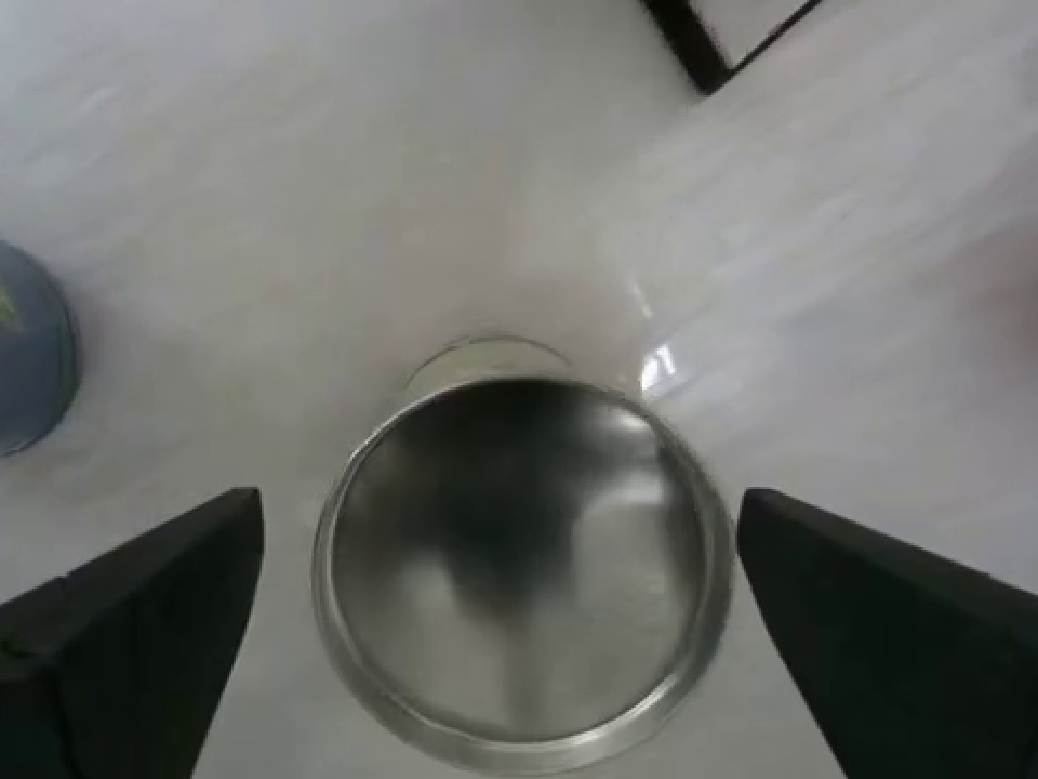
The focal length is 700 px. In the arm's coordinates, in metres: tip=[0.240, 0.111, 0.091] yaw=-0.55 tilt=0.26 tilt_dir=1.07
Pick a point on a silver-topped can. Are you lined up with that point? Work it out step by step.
Silver-topped can: pixel (515, 568)
Spot straight below the gripper: (505, 518)
Error right in the image ≈ 0.002 m
Error up in the image ≈ -0.007 m
Image right, in the arm's axes = (cos(yaw), sin(yaw)) = (cos(-0.55), sin(-0.55)) = (0.853, -0.523)
Image up, in the arm's axes = (-sin(yaw), cos(yaw)) = (0.523, 0.853)
Move = error right × image right + error up × image up = 0.002 × (0.853, -0.523) + (-0.007) × (0.523, 0.853) = (-0.002, -0.007) m
Target = tip + move = (0.240, 0.111) + (-0.002, -0.007) = (0.238, 0.104) m
Length of the move = √((-0.002)² + (-0.007)²) = 0.007 m
Lined up (within 0.02 m)? 0.007 < 0.02, so yes
